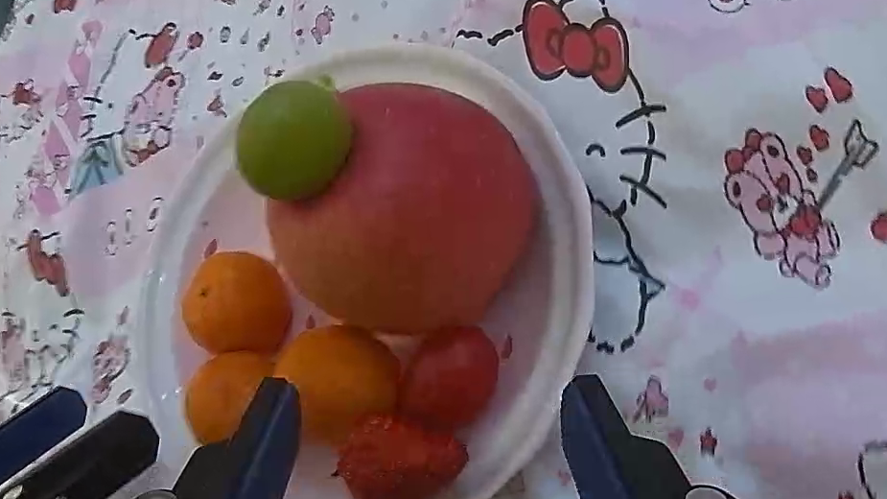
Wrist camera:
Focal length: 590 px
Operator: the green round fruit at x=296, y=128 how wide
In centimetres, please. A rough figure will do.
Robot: 3 centimetres
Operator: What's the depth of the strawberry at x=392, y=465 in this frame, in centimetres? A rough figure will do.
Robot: 16 centimetres
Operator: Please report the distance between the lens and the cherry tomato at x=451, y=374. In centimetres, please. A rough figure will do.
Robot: 18 centimetres
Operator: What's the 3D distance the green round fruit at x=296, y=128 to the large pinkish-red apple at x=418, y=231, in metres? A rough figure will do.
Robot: 0.04 metres
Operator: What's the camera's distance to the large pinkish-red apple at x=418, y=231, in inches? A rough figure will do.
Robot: 6 inches
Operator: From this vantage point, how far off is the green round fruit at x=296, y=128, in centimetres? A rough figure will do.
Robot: 15 centimetres
